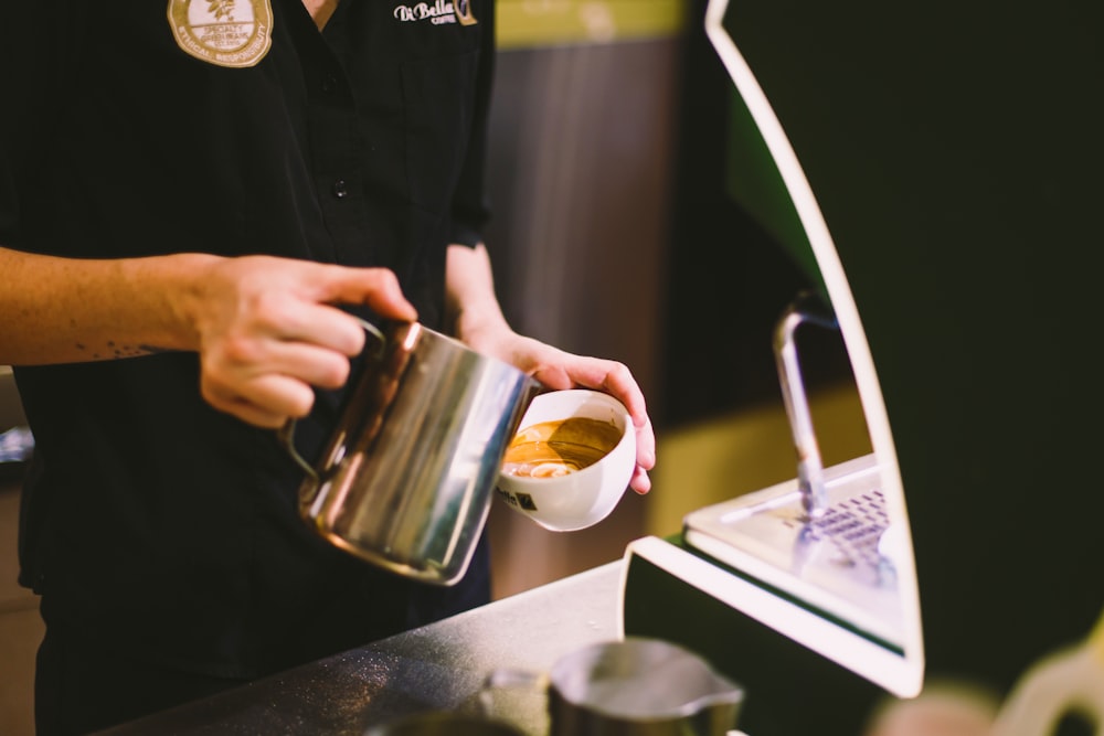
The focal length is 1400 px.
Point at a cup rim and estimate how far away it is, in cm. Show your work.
Position in the image: (591, 467)
Endpoints: (518, 484), (626, 408)
Apparent size = √((626 - 518)² + (484 - 408)²) = 132 px
Actual size ≈ 7.2 cm
Distance from the camera = focal length · actual size / apparent size = 1400 · 7.2 / 132 = 76.4 cm
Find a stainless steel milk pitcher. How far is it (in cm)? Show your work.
Position in the image: (415, 452)
Endpoints: (369, 561), (462, 344)
Apparent size = √((462 - 369)² + (561 - 344)²) = 236 px
Actual size ≈ 10.7 cm
Distance from the camera = focal length · actual size / apparent size = 1400 · 10.7 / 236 = 63.5 cm
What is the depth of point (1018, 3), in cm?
58.0
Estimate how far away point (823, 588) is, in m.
0.745
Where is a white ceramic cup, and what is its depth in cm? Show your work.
Position in the image: (583, 482)
Endpoints: (547, 528), (606, 394)
Apparent size = √((606 - 547)² + (528 - 394)²) = 146 px
Actual size ≈ 7.9 cm
Distance from the camera = focal length · actual size / apparent size = 1400 · 7.9 / 146 = 75.8 cm
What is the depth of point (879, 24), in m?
0.612
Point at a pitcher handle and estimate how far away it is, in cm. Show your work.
Position in the image: (292, 420)
Endpoints: (292, 458), (373, 326)
Apparent size = √((373 - 292)² + (458 - 326)²) = 155 px
Actual size ≈ 7.1 cm
Distance from the camera = focal length · actual size / apparent size = 1400 · 7.1 / 155 = 64.1 cm
